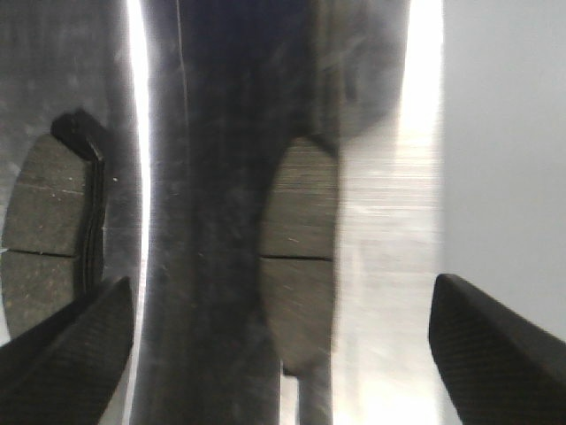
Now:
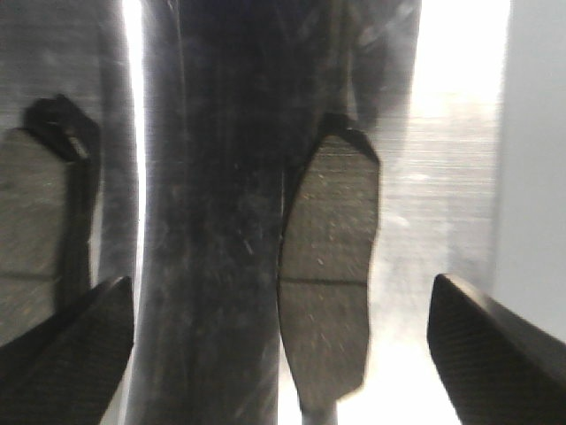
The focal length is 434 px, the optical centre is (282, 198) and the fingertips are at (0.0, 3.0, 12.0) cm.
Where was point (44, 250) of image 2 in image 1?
[66, 233]
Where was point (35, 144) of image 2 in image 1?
[60, 147]
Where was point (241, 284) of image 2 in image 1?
[230, 263]
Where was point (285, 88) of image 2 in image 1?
[262, 103]
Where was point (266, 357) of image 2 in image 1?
[252, 326]
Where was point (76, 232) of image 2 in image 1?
[93, 218]
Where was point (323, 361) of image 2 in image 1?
[298, 326]
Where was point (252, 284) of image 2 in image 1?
[239, 263]
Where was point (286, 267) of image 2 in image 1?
[265, 246]
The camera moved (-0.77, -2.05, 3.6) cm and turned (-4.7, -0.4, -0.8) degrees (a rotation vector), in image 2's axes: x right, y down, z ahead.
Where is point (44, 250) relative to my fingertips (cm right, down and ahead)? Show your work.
Match in image 1: (66, 233)
Lens distortion: small
Corrected for the turn = (66, 233) rotated by (4.7, 0.4, 0.8) degrees = (70, 194)
Shift in y = 194 - 250 = -56 px
Pixels from centre = 194 - 198 = -4 px
Depth = (focal length * move down - pixels from centre * move ahead) / shift = (434 * (-2.05) - (-4) * 3.6) / (-56) = (-889.7 - (-14.4)) / (-56) = -875.3 / (-56) = 15.6 cm
Right of the camera: about -8.4 cm
Down from the camera: about 1.9 cm
From the fingertips = (right, down, depth) - fingertips = (-8.4, 1.9, 15.6) - (0.0, 3.0, 12.0) = (-8.4, -1.1, 3.6) cm
Between the fingers? no
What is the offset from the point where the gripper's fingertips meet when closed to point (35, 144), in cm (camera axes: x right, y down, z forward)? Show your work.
Match in image 1: (60, 147)
Lens distortion: small
Corrected for the turn = (60, 147) rotated by (4.7, 0.4, 0.8) degrees = (62, 108)
Shift in y = 108 - 144 = -36 px
Pixels from centre = 108 - 198 = -90 px
Depth = (focal length * move down - pixels from centre * move ahead) / shift = (434 * (-2.05) - (-90) * 3.6) / (-36) = (-889.7 - (-324)) / (-36) = -565.7 / (-36) = 15.7 cm
Right of the camera = (x - centre x) * depth / focal length = (35 - 282) * 15.7 / 434 = -8.9 cm
Down from the camera = (y - centre y) * depth / focal length = (144 - 198) * 15.7 / 434 = -2.0 cm
From the fingertips = (right, down, depth) - fingertips = (-8.9, -2.0, 15.7) - (0.0, 3.0, 12.0) = (-8.9, -5.0, 3.7) cm
Between the fingers? no
